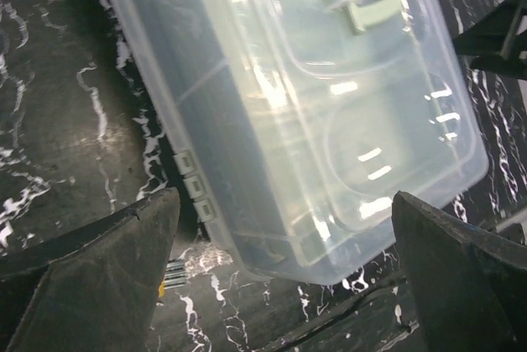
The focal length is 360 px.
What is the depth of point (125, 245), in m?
0.102
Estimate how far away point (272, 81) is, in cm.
20.5
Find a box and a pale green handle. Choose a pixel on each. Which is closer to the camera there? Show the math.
Box: at (289, 44), depth ≈ 21.5 cm
Pale green handle: at (368, 15), depth ≈ 24.6 cm
Depths: 21.5 < 24.6
Closer: box
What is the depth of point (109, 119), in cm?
35.4
